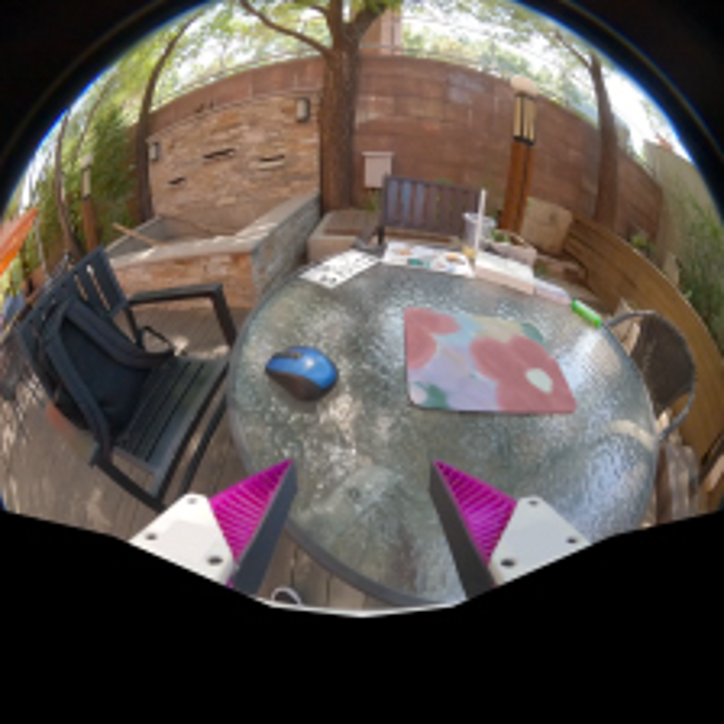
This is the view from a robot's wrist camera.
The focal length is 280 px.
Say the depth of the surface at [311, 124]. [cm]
221.0cm or so.
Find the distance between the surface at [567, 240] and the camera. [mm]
I'd say 2759mm.
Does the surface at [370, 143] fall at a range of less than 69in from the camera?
no
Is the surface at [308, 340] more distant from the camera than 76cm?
no
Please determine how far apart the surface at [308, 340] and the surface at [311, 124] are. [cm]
Around 316.8cm.
